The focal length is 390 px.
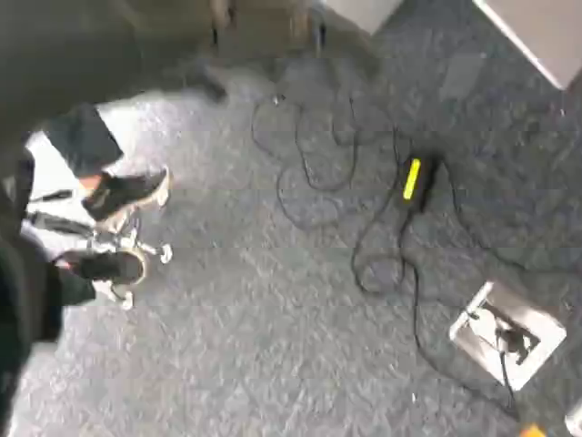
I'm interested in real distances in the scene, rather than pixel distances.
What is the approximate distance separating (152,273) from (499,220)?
0.91 meters

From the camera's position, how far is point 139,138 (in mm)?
1409

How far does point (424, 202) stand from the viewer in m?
0.74

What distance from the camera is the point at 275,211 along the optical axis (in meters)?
0.94

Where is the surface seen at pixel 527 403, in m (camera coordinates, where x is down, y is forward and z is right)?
(0.264, 0.556, 0.337)

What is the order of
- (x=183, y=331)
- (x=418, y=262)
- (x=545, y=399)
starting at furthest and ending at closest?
(x=183, y=331) → (x=418, y=262) → (x=545, y=399)

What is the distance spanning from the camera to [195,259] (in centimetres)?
105.1

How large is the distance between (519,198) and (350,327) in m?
0.37

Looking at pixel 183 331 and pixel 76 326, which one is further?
pixel 76 326

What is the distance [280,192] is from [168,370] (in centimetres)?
54.0

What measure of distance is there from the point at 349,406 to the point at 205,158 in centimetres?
76.9

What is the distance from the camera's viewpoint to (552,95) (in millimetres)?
667

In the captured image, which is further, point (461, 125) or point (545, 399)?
point (461, 125)

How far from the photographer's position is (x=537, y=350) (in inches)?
22.53

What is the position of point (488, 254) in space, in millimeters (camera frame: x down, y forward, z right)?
(59, 647, 326)

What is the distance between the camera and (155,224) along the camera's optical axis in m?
1.20

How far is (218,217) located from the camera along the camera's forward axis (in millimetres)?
1043

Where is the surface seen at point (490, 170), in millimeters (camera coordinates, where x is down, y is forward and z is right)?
(-83, 684, 348)

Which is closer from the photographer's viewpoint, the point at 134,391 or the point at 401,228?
the point at 401,228

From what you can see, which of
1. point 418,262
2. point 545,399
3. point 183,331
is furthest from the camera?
point 183,331

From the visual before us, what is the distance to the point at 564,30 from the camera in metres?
0.59

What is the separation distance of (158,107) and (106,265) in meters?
0.61

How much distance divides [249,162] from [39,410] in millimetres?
1108
